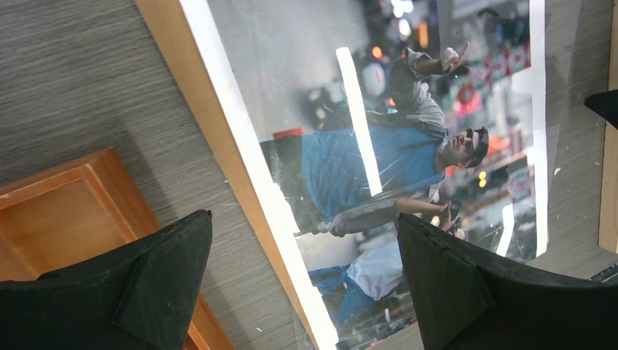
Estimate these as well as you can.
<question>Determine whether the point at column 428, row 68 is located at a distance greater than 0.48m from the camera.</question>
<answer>Nope</answer>
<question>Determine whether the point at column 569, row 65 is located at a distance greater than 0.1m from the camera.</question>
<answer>Yep</answer>
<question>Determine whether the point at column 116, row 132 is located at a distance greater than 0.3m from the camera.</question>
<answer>Nope</answer>
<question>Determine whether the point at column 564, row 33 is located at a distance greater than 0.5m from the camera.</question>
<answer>Nope</answer>
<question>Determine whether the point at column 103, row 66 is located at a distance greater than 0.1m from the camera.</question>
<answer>Yep</answer>
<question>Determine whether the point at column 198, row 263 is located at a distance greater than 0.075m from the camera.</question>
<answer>Yep</answer>
